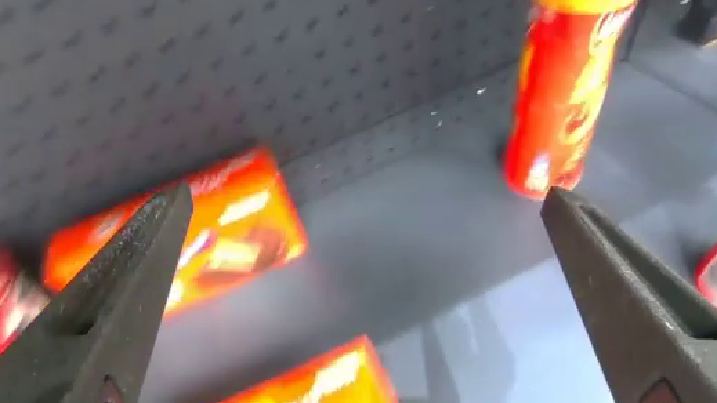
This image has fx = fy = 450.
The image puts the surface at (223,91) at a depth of 34.8 cm.
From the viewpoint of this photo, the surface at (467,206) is 41.8 cm away.
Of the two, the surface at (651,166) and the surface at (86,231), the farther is the surface at (651,166).
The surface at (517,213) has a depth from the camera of 40.3 cm.
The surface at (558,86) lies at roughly 33.2 cm from the camera.
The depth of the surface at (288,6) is 32.9 cm.
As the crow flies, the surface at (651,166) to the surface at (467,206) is 16.4 cm.
